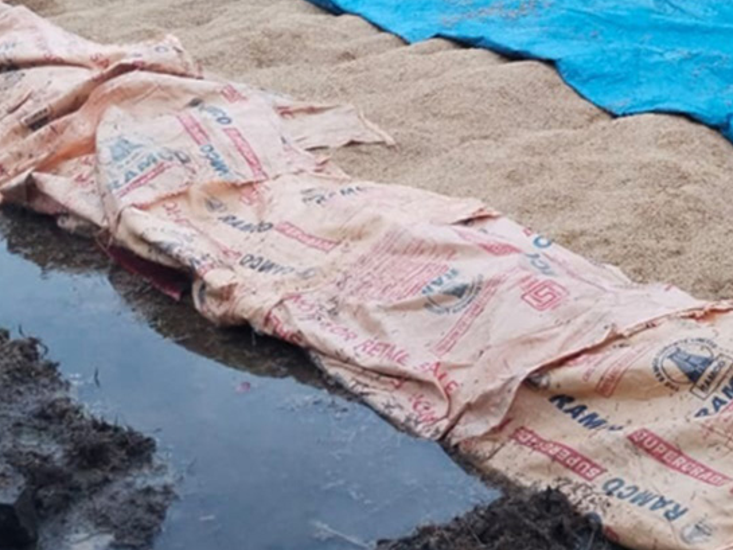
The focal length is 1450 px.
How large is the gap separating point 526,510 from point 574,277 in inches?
25.0

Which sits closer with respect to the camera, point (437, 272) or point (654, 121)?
point (437, 272)

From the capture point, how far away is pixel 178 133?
3840mm

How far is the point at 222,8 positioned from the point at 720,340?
3.38 m

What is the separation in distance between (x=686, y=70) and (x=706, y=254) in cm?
119

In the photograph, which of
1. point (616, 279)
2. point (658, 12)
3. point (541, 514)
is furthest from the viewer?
point (658, 12)

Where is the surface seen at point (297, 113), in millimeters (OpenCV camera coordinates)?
(-197, -467, 4215)

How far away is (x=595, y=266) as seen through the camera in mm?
3042

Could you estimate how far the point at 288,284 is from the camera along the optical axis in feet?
10.5

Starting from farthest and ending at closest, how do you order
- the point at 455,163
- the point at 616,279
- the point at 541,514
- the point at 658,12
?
the point at 658,12 → the point at 455,163 → the point at 616,279 → the point at 541,514

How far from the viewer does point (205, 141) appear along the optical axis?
12.5ft

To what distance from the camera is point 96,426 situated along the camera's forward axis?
2.84m

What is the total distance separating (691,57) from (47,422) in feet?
7.83

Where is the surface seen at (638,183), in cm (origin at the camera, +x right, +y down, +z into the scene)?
(70, -23, 367)

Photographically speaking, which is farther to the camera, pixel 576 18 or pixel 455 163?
pixel 576 18

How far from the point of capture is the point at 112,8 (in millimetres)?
5544

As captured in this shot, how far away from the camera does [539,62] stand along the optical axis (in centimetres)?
458

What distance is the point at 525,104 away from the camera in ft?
14.1

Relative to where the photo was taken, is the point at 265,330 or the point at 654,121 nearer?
the point at 265,330

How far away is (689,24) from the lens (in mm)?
4612

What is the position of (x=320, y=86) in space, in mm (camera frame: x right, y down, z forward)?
(-142, -589, 4545)

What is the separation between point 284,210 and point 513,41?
1519 millimetres

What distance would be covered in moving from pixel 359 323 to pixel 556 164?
1029 millimetres
